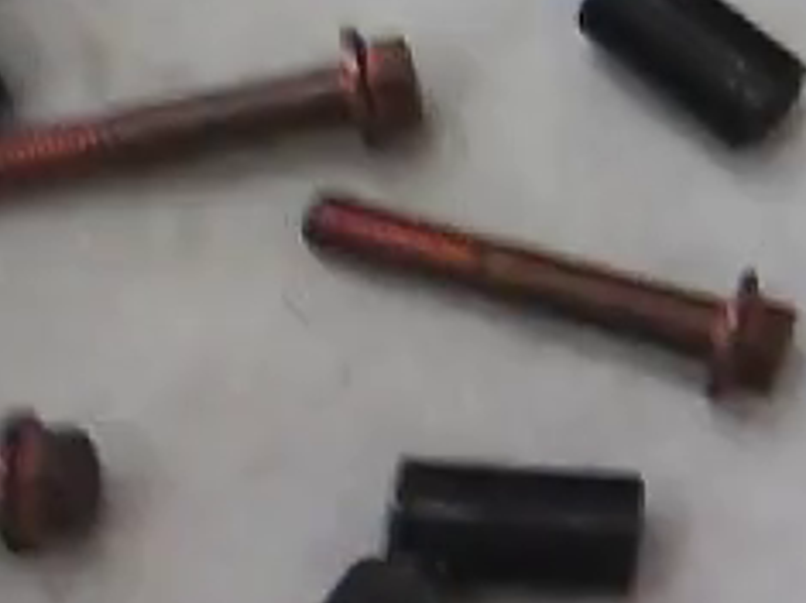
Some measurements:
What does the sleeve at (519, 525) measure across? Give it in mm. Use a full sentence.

The width of the sleeve at (519, 525) is 15 millimetres.

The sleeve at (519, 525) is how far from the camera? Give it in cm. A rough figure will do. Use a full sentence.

Seen from the camera, the sleeve at (519, 525) lies at a depth of 22 centimetres.

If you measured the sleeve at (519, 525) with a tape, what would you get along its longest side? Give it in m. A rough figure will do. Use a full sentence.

The longest visible dimension of the sleeve at (519, 525) is 0.03 metres.

